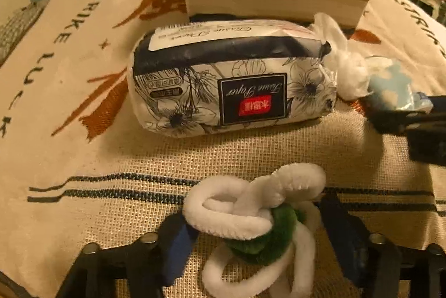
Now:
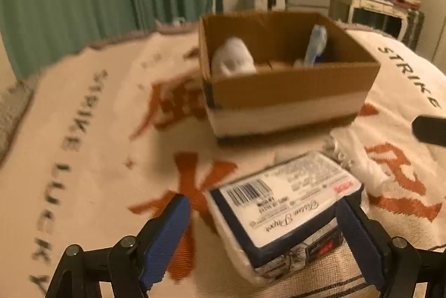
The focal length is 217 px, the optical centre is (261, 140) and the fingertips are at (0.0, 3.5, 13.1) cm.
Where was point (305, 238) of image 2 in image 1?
[218, 61]
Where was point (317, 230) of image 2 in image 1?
[240, 60]
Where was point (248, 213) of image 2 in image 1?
[165, 31]
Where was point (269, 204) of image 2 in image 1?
[193, 27]
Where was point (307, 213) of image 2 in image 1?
[231, 32]
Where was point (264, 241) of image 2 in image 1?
[160, 47]
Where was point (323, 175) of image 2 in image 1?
[278, 24]
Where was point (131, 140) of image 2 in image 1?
[114, 27]
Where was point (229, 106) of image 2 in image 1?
out of view
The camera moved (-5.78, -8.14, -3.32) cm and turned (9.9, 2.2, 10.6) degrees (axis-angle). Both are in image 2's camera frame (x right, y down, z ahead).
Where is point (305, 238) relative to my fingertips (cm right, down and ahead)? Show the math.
Match in image 1: (218, 61)
Lens distortion: too large to triangulate
Depth by eye ≈ 13.2 cm
Right of the camera ≈ 2.9 cm
Down from the camera ≈ 6.5 cm
From the fingertips = (right, down, depth) - fingertips = (2.9, 6.5, 13.2) - (0.0, 3.5, 13.1) = (2.9, 3.0, 0.1) cm
Between the fingers? no
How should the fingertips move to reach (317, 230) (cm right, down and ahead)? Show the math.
Match in image 1: (240, 60)
Lens distortion: too large to triangulate
Depth by eye ≈ 13.7 cm
Right of the camera ≈ 3.8 cm
Down from the camera ≈ 6.2 cm
From the fingertips = (right, down, depth) - fingertips = (3.8, 6.2, 13.7) - (0.0, 3.5, 13.1) = (3.8, 2.7, 0.6) cm
Between the fingers? no
